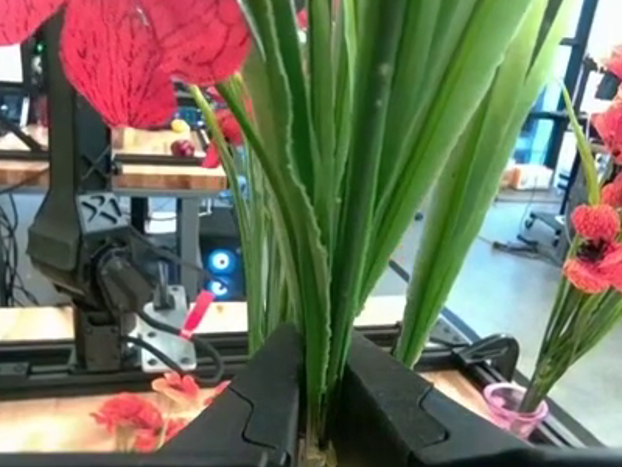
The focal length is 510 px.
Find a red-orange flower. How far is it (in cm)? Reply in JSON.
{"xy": [604, 268], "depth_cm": 18.0}
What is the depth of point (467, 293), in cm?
281.4
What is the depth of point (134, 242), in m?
0.440
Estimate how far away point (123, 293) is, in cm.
42.6
